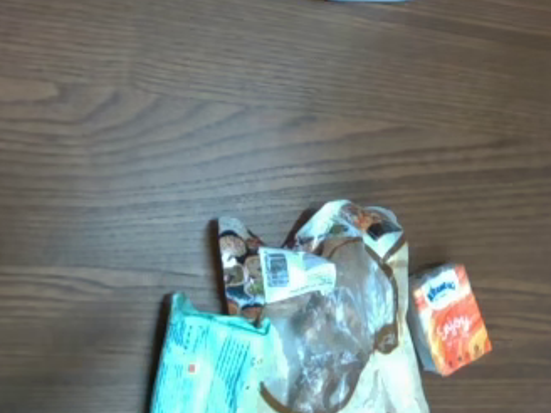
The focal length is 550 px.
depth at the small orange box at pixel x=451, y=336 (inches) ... 16.3
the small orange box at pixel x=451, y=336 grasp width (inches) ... 2.2
